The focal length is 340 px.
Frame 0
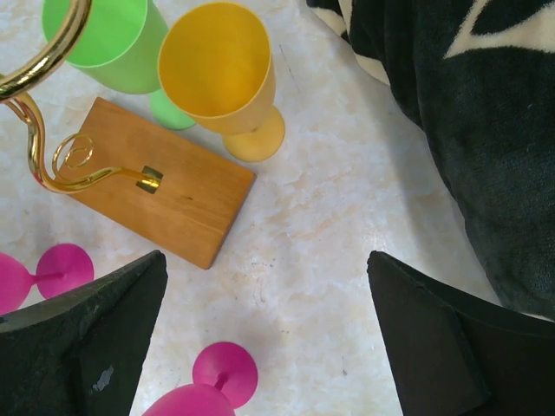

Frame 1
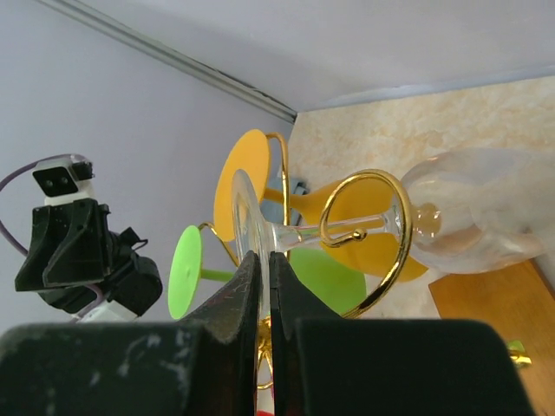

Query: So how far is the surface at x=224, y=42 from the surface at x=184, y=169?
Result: approximately 33.1cm
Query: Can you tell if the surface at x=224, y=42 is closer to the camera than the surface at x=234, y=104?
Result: yes
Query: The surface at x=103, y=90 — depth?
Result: approximately 75.8cm
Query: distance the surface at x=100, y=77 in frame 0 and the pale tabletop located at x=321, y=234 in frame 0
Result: approximately 25.7cm
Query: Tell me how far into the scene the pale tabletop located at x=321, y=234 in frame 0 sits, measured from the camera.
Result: approximately 38.0cm
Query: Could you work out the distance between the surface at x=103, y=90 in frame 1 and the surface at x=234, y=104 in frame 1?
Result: approximately 31.3cm
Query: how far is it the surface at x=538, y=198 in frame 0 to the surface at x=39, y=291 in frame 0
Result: approximately 50.0cm
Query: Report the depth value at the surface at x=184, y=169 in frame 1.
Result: approximately 87.2cm
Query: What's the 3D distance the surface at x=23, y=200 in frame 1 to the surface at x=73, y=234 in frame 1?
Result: approximately 47.6cm
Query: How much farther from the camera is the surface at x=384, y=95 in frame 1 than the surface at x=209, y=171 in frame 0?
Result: 26.7cm
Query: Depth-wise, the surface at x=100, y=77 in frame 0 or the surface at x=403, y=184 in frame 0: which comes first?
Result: the surface at x=100, y=77 in frame 0
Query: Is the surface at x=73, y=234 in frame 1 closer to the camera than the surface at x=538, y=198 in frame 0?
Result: no
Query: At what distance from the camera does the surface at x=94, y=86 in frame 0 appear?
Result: approximately 41.8cm
